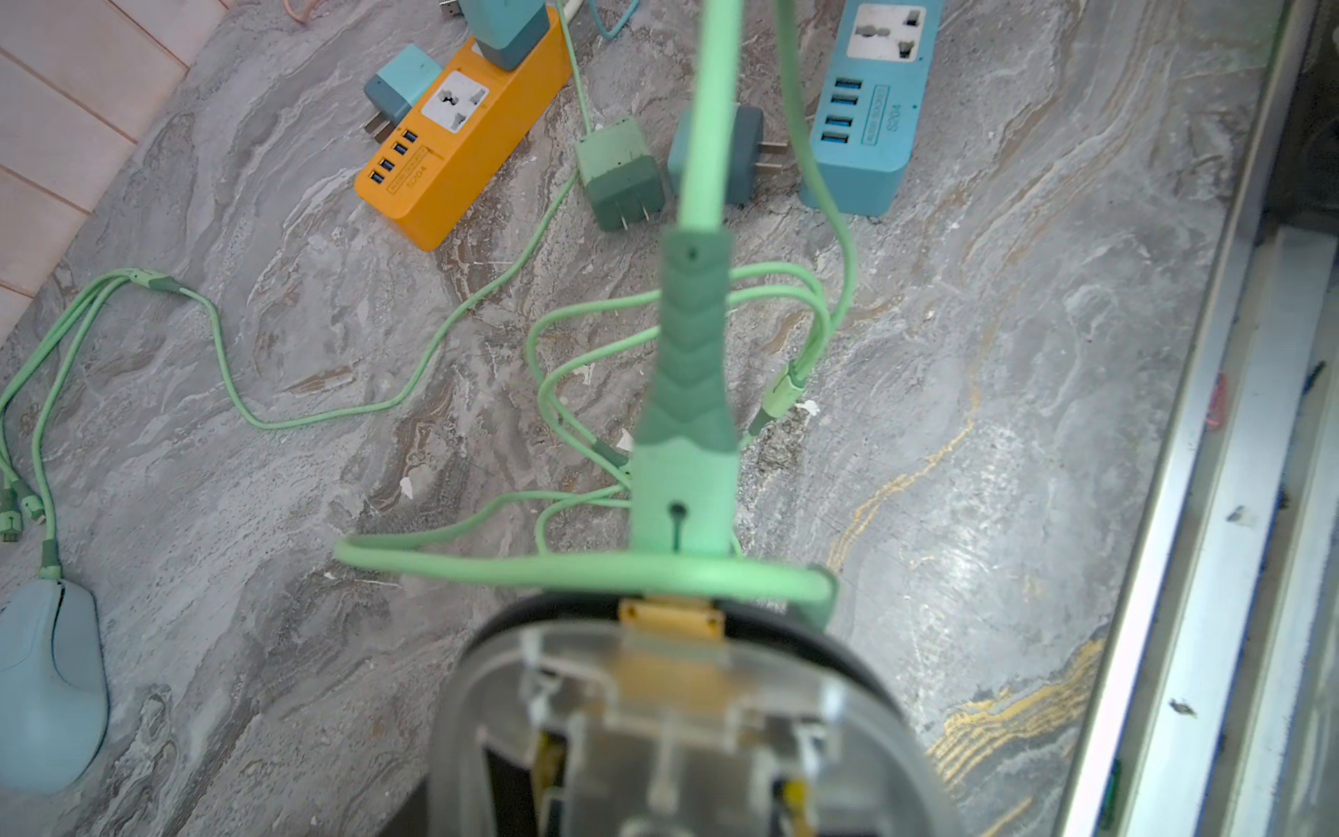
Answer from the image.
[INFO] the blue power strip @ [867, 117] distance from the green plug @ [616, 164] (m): 0.129
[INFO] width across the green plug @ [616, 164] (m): 0.040
